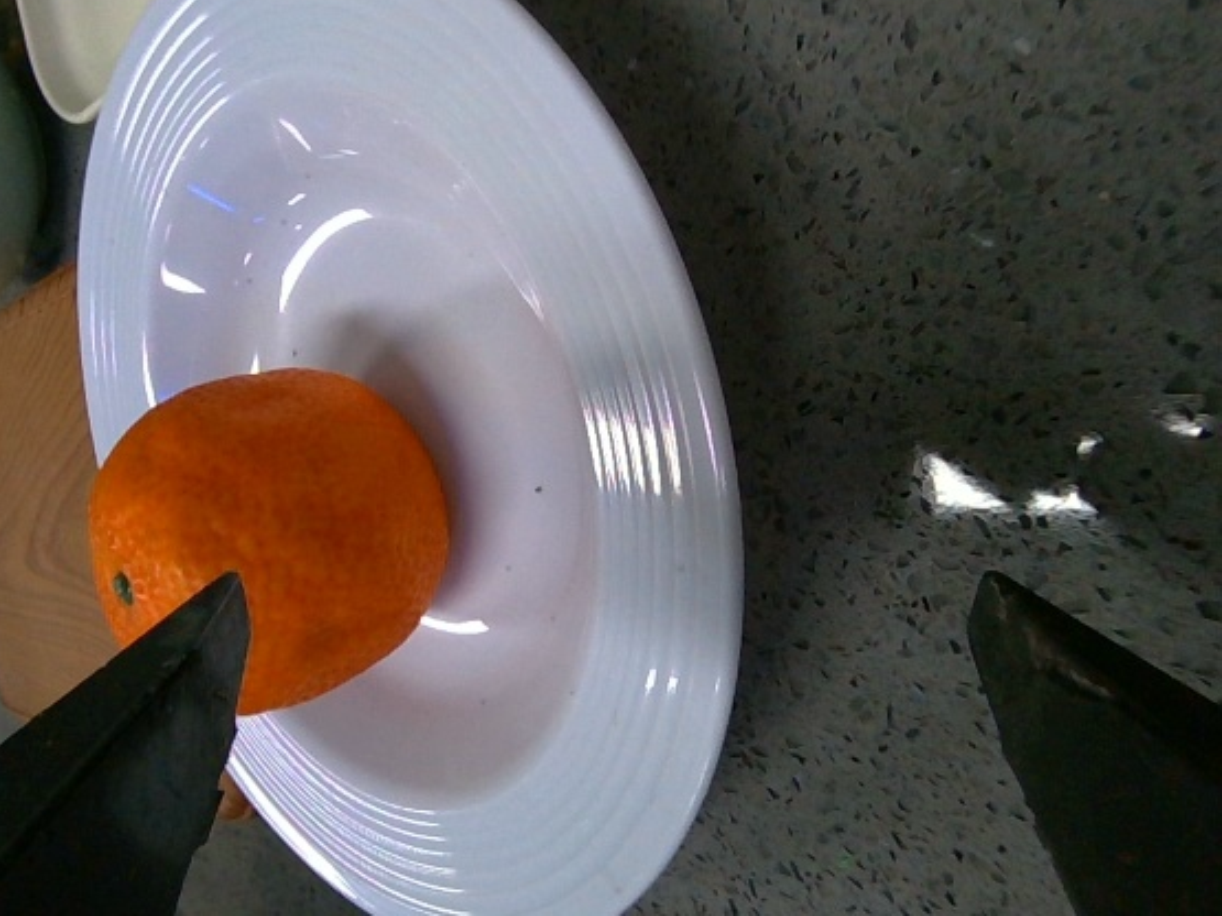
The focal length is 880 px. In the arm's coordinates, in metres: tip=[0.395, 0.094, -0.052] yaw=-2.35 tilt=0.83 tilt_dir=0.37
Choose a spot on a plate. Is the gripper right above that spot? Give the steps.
Plate: pixel (661, 412)
Where the gripper would land: (732, 529)
Offset right in the picture ≈ -0.013 m
Offset up in the picture ≈ 0.014 m
Picture right, in the arm's axes = (cos(yaw), sin(yaw)) = (cos(-2.35), sin(-2.35)) = (-0.703, -0.711)
Picture up, in the arm's axes = (-sin(yaw), cos(yaw)) = (0.711, -0.703)
Move = offset right · picture right + offset up · picture up = -0.013 · (-0.703, -0.711) + 0.014 · (0.711, -0.703) = (0.019, -0.001) m
New position = tip + move = (0.395, 0.094) + (0.019, -0.001) = (0.414, 0.093) m
Length of the move = √(0.019² + (-0.001)²) = 0.019 m
Lined up (within 0.02 m)? 0.019 < 0.02, so yes
